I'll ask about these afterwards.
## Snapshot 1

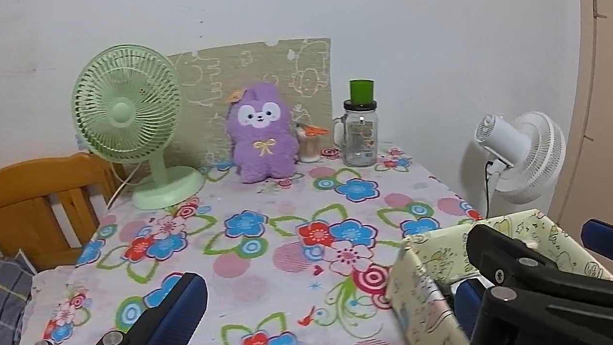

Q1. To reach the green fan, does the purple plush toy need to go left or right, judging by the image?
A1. Left

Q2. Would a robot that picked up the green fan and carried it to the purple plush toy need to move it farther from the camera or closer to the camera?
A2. Farther

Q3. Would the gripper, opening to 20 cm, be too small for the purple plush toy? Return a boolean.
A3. False

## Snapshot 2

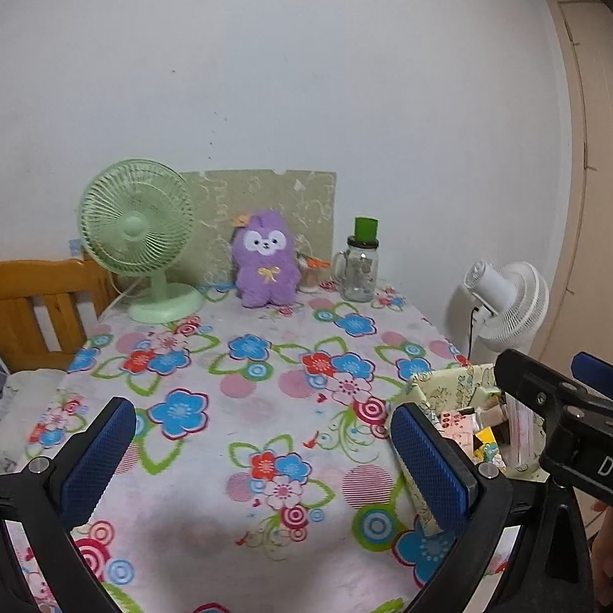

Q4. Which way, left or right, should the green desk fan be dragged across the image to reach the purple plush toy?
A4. Right

